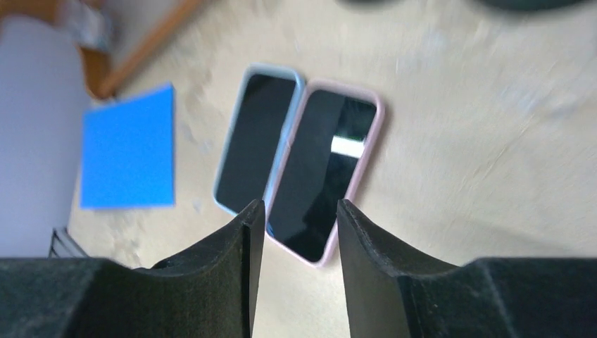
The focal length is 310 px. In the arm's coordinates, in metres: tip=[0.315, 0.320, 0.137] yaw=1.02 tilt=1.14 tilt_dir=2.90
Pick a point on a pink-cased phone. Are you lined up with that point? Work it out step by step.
Pink-cased phone: pixel (332, 86)
Spot straight below the gripper: (381, 210)
Error right in the image ≈ -0.032 m
Error up in the image ≈ 0.104 m
Image right, in the arm's axes = (cos(yaw), sin(yaw)) = (cos(1.02), sin(1.02)) = (0.523, 0.852)
Image up, in the arm's axes = (-sin(yaw), cos(yaw)) = (-0.852, 0.523)
Move = error right × image right + error up × image up = -0.032 × (0.523, 0.852) + 0.104 × (-0.852, 0.523) = (-0.105, 0.027) m
New position = tip + move = (0.315, 0.320) + (-0.105, 0.027) = (0.210, 0.347) m
Length of the move = √((-0.105)² + 0.027²) = 0.108 m
Lined up (within 0.02 m)? 0.108 ≥ 0.02, so no
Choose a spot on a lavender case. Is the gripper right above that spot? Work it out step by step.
Lavender case: pixel (258, 68)
Spot straight below the gripper: (381, 210)
Error right in the image ≈ -0.114 m
Error up in the image ≈ 0.142 m
Image right, in the arm's axes = (cos(yaw), sin(yaw)) = (cos(1.02), sin(1.02)) = (0.523, 0.852)
Image up, in the arm's axes = (-sin(yaw), cos(yaw)) = (-0.852, 0.523)
Move = error right × image right + error up × image up = -0.114 × (0.523, 0.852) + 0.142 × (-0.852, 0.523) = (-0.181, -0.023) m
New position = tip + move = (0.315, 0.320) + (-0.181, -0.023) = (0.134, 0.297) m
Length of the move = √((-0.181)² + (-0.023)²) = 0.182 m
Lined up (within 0.02 m)? 0.182 ≥ 0.02, so no
